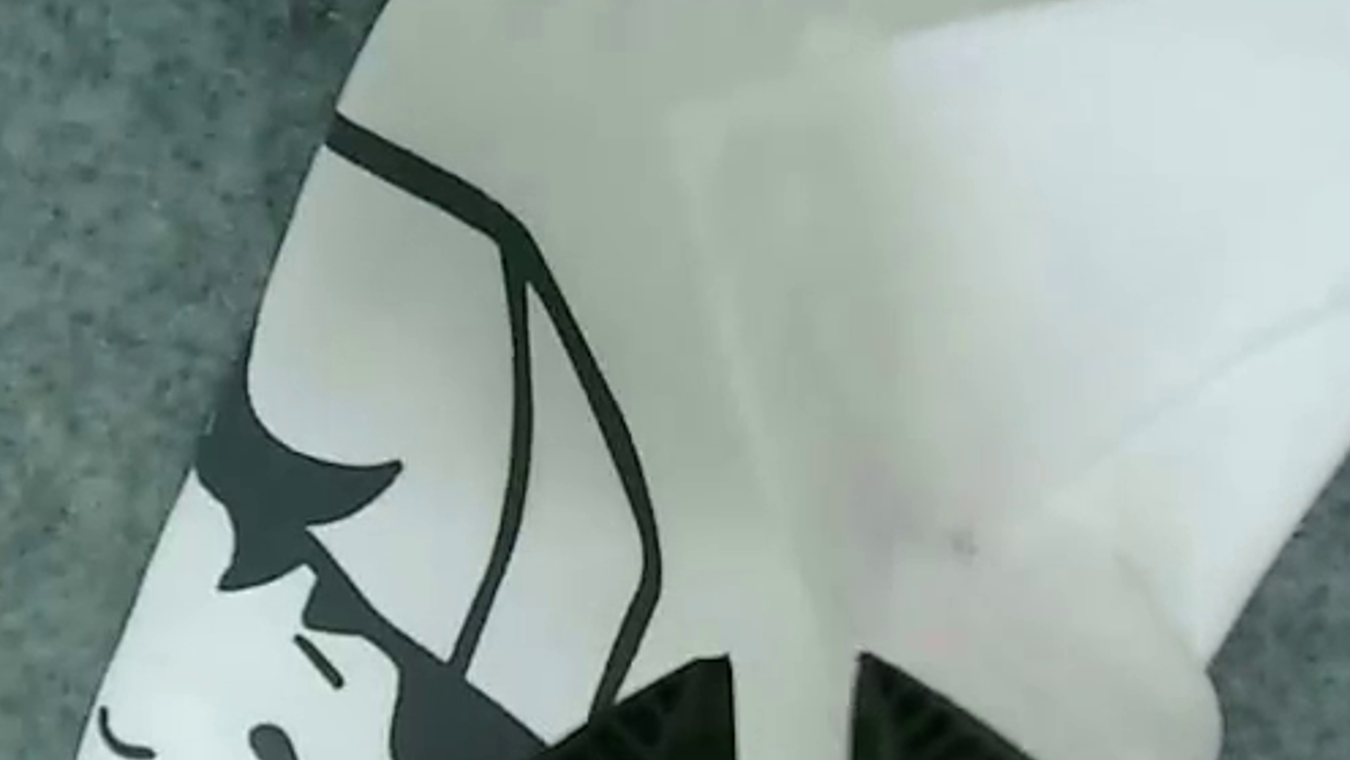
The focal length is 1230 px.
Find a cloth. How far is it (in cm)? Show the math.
Position in the image: (899, 243)
Opposite edges: (287, 244), (1205, 678)
Apparent size = √((1205 - 287)² + (678 - 244)²) = 1015 px
Actual size ≈ 12.9 cm
Distance = focal length · actual size / apparent size = 1230 · 12.9 / 1015 = 15.6 cm
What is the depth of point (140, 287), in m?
0.172
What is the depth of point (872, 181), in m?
0.151
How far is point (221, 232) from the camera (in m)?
0.169
